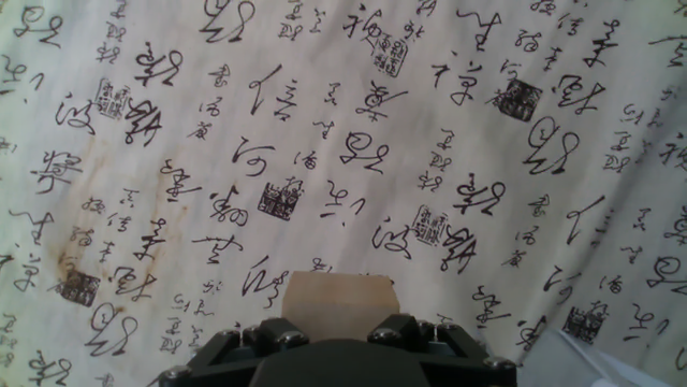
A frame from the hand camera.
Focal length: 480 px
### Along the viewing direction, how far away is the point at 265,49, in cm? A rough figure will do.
It's 42 cm away.

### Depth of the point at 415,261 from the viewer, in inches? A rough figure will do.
I'd say 17 in.

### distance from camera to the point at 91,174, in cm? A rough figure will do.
Around 44 cm.

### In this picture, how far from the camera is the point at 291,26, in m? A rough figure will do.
Roughly 0.42 m from the viewpoint.

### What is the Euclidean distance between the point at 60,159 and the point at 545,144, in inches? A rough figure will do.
About 17 in apart.

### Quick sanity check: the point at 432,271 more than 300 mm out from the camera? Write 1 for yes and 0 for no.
1

